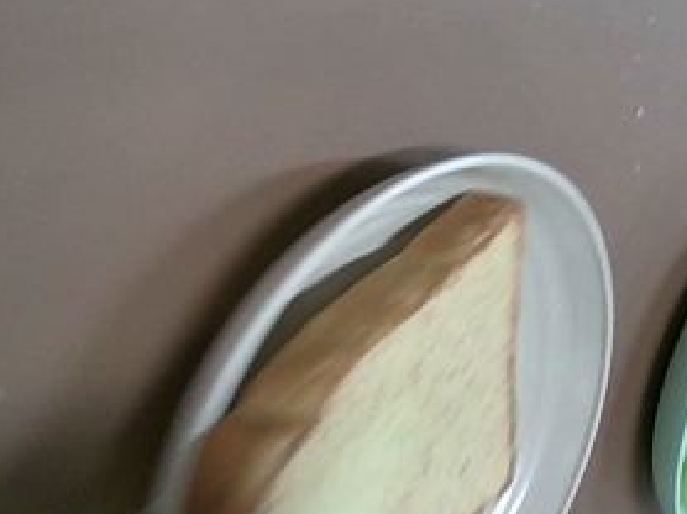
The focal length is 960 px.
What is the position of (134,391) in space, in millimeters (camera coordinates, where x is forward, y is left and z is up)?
(234, 51, -33)

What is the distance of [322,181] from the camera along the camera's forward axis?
0.261 meters

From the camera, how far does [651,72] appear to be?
372 millimetres

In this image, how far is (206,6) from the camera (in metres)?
0.222

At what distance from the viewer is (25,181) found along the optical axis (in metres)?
0.202

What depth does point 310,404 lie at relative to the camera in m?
0.227

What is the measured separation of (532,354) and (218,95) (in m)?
0.167

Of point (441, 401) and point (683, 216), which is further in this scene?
point (683, 216)

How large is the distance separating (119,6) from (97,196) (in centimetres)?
4.0

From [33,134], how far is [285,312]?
0.077 metres

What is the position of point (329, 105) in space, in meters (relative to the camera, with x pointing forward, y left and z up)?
(0.256, 0.003, 0.039)

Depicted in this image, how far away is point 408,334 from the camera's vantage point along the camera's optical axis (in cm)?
25.1

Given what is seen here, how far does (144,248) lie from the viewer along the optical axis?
227 millimetres

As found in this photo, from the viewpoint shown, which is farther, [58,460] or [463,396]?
[463,396]

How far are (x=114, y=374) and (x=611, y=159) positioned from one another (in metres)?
0.221

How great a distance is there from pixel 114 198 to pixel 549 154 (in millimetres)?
174

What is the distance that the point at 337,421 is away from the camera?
23.4 cm

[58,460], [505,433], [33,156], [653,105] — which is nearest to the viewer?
[33,156]

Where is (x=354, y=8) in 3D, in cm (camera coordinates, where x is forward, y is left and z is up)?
(25.4, -0.3, 6.3)

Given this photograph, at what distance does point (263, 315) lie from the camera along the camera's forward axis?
0.228 metres

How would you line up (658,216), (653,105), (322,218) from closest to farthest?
(322,218)
(653,105)
(658,216)

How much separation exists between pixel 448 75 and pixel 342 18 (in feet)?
0.155
